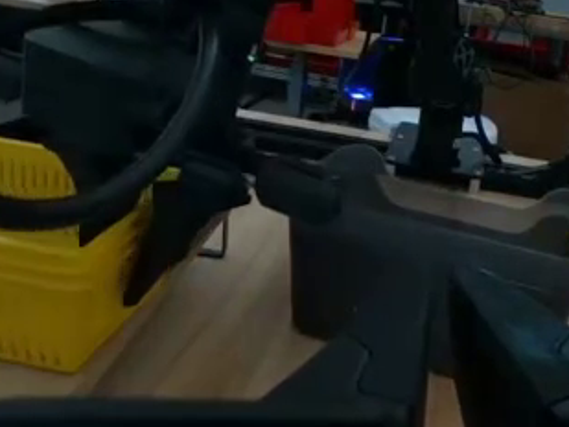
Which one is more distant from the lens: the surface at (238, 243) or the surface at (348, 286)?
The farther one is the surface at (238, 243).
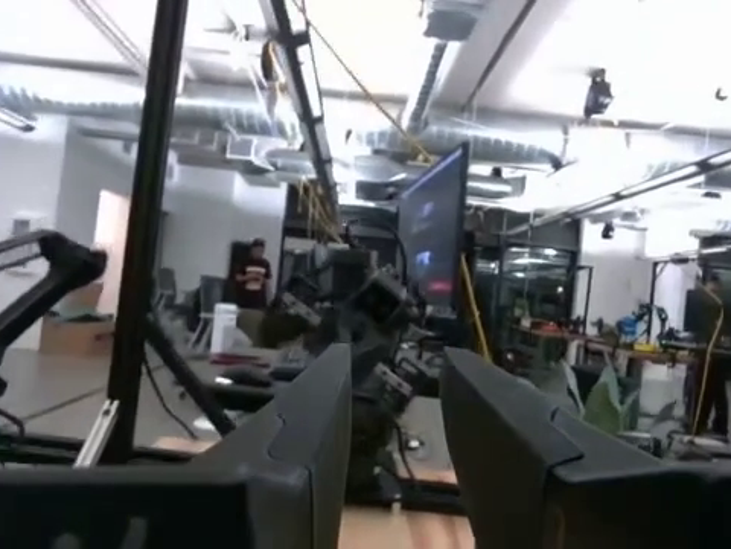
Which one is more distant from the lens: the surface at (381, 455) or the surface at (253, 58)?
The farther one is the surface at (253, 58).
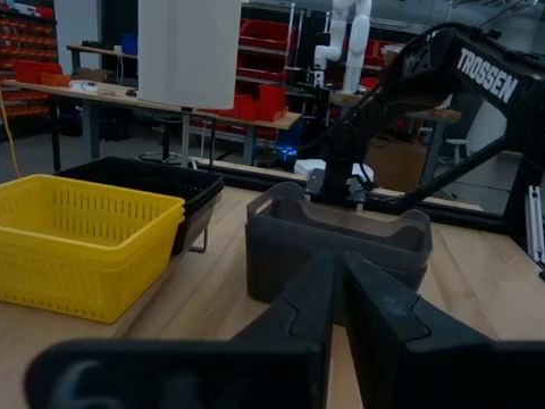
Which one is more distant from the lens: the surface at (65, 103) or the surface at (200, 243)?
The farther one is the surface at (65, 103).
